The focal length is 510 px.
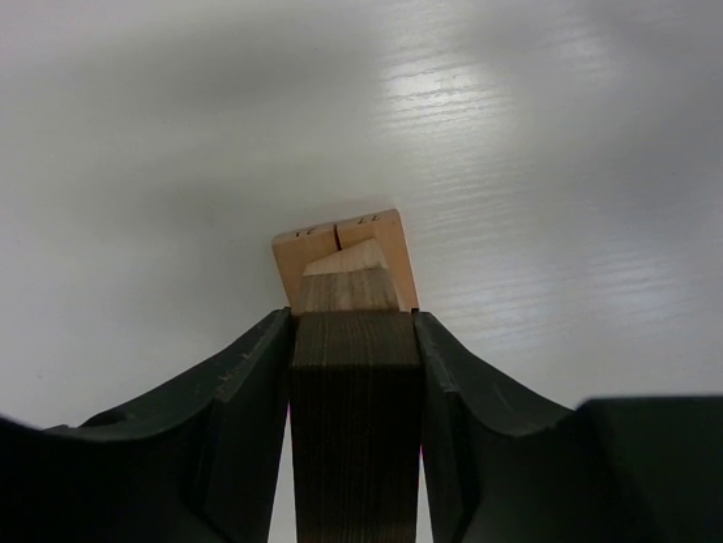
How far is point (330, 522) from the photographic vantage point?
122mm

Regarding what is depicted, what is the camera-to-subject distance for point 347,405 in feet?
0.366

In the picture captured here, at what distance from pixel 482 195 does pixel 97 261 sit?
158mm

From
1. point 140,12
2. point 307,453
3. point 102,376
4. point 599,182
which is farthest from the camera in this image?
point 102,376

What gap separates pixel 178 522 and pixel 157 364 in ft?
0.569

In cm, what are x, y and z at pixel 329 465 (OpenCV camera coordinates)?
(-0.7, 4.4, 11.7)

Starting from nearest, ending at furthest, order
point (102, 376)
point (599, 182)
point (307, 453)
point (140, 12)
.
1. point (307, 453)
2. point (140, 12)
3. point (599, 182)
4. point (102, 376)

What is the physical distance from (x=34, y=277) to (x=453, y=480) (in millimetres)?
205

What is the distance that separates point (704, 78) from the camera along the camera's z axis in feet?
0.614

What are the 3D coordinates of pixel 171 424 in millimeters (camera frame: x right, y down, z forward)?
(-24, 19, 65)

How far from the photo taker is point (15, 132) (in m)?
0.191

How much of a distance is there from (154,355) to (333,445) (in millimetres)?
137

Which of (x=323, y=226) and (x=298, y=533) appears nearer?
(x=298, y=533)

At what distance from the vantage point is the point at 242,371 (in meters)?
0.096

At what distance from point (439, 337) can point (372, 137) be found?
103mm

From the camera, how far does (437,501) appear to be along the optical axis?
3.55 inches

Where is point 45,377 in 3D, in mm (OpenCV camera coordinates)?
(-138, 46, 226)

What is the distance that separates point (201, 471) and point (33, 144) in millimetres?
178

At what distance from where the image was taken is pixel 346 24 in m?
0.180

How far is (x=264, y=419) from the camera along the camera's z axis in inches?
4.14

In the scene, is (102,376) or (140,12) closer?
(140,12)

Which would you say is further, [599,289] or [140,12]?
[599,289]

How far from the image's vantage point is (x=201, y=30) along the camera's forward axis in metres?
0.180
